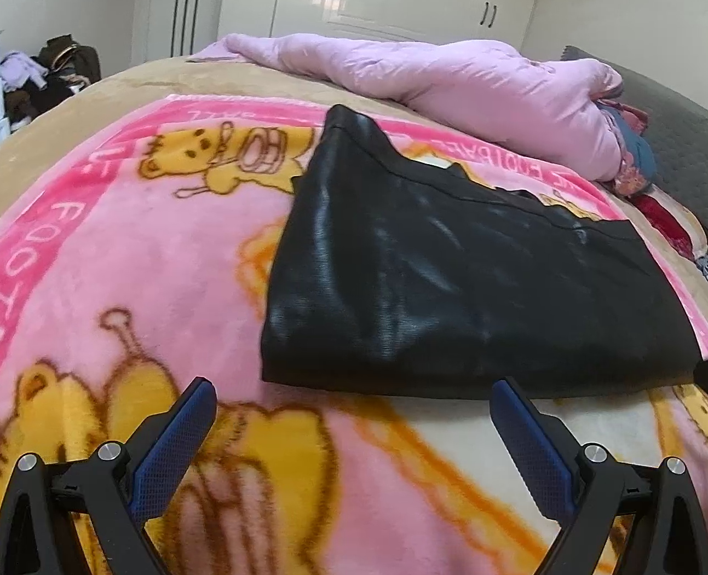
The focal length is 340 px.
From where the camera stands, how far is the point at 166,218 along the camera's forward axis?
252 mm

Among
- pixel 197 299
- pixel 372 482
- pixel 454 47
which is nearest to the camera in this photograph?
pixel 372 482

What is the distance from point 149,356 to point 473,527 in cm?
18.9

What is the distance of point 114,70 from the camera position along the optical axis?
6.217 ft

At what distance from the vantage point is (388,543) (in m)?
0.117

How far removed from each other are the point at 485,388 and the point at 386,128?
0.501 metres

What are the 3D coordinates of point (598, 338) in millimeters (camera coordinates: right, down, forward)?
(186, 38, 206)

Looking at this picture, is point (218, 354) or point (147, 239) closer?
point (218, 354)

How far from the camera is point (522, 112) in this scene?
0.672 metres

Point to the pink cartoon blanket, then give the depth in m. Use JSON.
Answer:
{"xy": [95, 248], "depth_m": 0.204}

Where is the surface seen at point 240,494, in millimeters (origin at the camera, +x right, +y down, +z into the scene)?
(-50, 91, 122)

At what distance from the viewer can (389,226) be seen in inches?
9.17

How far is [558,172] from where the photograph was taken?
25.06 inches

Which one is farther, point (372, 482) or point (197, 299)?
point (197, 299)

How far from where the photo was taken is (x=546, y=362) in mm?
181

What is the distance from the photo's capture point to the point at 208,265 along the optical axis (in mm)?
225

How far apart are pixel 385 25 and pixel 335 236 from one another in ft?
8.434

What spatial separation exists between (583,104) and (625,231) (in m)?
0.577
